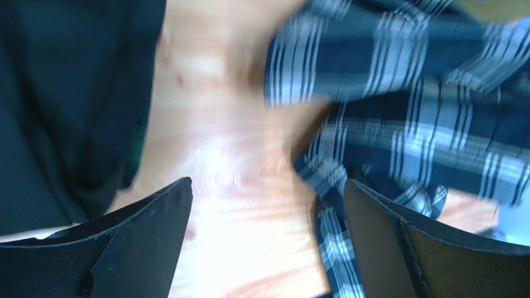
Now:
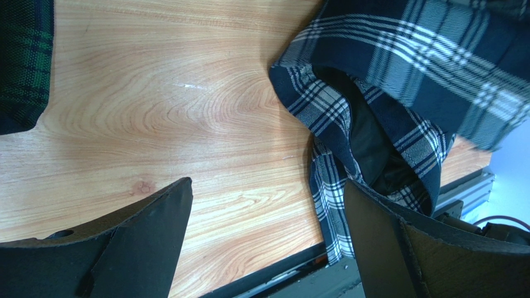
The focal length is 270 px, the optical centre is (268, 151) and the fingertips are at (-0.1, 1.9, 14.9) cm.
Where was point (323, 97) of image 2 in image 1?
[324, 166]
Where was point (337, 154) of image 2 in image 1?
[338, 210]
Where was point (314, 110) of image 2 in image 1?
[319, 176]
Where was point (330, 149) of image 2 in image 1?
[332, 206]
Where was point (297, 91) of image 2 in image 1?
[305, 163]
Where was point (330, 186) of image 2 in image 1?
[334, 238]
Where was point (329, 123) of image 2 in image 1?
[331, 186]
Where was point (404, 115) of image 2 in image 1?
[393, 184]
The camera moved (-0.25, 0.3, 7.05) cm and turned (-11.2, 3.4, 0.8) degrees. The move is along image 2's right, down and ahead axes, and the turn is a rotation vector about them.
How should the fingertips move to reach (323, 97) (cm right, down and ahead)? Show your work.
Same point in image 1: (324, 166)
Lens distortion: small
With the camera's turn undone = (324, 166) rotated by (11.2, -3.4, -0.8) degrees = (308, 112)
Shift in x = 308 - 323 = -15 px
Pixels from centre = 308 - 268 = 40 px
Depth = (focal length × move right - pixels from centre × move ahead) / shift = (270 × (-0.25) - 40 × 7.05) / (-15) = (-67.5 - 282) / (-15) = -349.5 / (-15) = 23.3 cm
Right of the camera = (x - centre x) × depth / focal length = (323 - 268) × 23.3 / 270 = 4.7 cm
Down from the camera = (y - centre y) × depth / focal length = (97 - 151) × 23.3 / 270 = -4.7 cm
From the fingertips = (right, down, depth) - fingertips = (4.7, -4.7, 23.3) - (-0.1, 1.9, 14.9) = (4.8, -6.6, 8.4) cm
Between the fingers? no
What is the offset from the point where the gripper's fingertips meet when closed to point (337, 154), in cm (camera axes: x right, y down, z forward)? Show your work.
Same point in image 1: (338, 210)
Lens distortion: small
With the camera's turn undone = (338, 210) rotated by (11.2, -3.4, -0.8) degrees = (320, 155)
Shift in x = 320 - 337 = -17 px
Pixels from centre = 320 - 268 = 52 px
Depth = (focal length × move right - pixels from centre × move ahead) / shift = (270 × (-0.25) - 52 × 7.05) / (-17) = (-67.5 - 366.6) / (-17) = -434.1 / (-17) = 25.5 cm
Right of the camera = (x - centre x) × depth / focal length = (337 - 268) × 25.5 / 270 = 6.5 cm
Down from the camera = (y - centre y) × depth / focal length = (154 - 151) × 25.5 / 270 = 0.3 cm
From the fingertips = (right, down, depth) - fingertips = (6.5, 0.3, 25.5) - (-0.1, 1.9, 14.9) = (6.6, -1.6, 10.6) cm
Between the fingers? no
